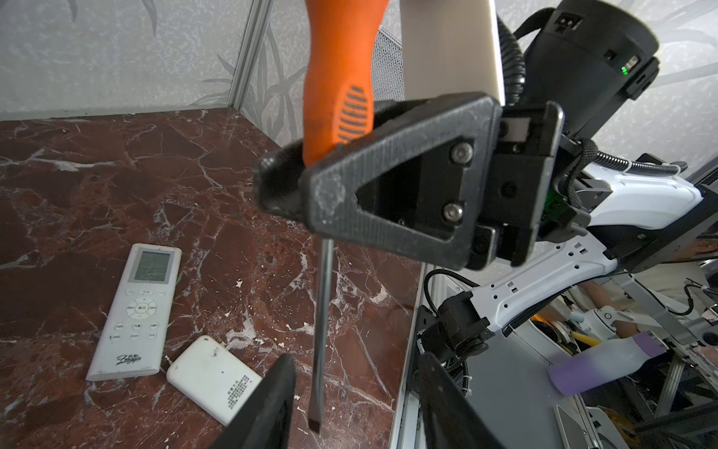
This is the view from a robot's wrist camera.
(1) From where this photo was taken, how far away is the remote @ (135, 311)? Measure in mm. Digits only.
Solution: 288
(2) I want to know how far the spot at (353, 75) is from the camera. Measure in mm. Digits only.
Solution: 70
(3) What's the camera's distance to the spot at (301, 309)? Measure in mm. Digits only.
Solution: 427
